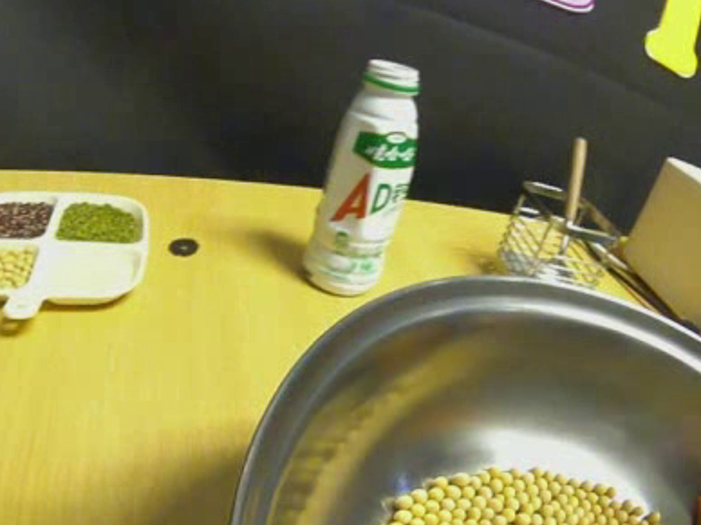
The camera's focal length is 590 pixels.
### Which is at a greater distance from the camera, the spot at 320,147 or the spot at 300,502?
the spot at 320,147

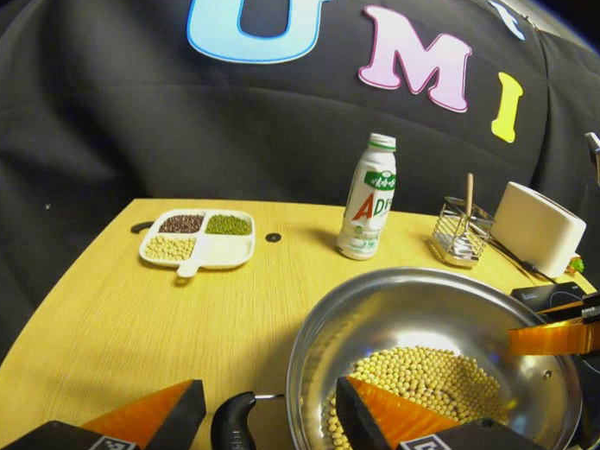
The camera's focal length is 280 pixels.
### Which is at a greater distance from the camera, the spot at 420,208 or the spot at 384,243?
the spot at 420,208

